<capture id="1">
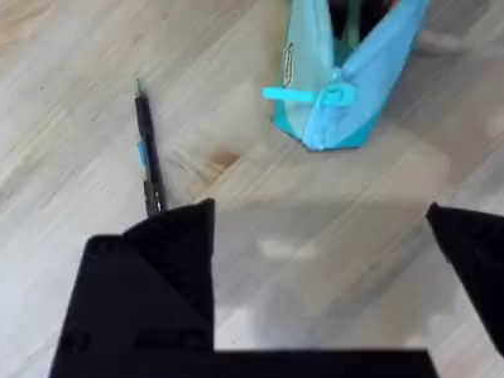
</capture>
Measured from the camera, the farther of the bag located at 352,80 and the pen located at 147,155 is the pen.
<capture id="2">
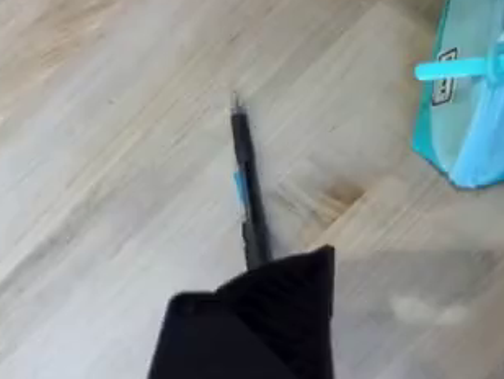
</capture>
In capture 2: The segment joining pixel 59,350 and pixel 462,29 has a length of thirty-four centimetres.
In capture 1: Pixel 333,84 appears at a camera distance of thirty centimetres.
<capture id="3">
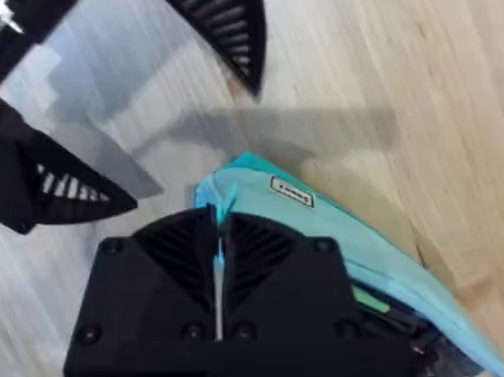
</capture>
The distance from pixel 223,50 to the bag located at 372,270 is fifteen centimetres.
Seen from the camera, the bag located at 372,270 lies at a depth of twenty-five centimetres.
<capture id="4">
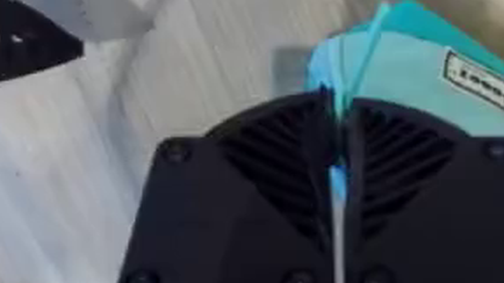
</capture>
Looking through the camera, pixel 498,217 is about thirteen centimetres away.
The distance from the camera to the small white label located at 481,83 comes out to twenty-two centimetres.
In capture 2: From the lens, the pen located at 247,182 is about forty-one centimetres away.
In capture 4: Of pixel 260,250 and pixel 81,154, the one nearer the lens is pixel 260,250.
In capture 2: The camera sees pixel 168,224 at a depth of forty-two centimetres.
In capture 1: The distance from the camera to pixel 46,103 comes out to forty-one centimetres.
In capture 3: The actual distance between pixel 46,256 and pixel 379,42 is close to thirty-one centimetres.
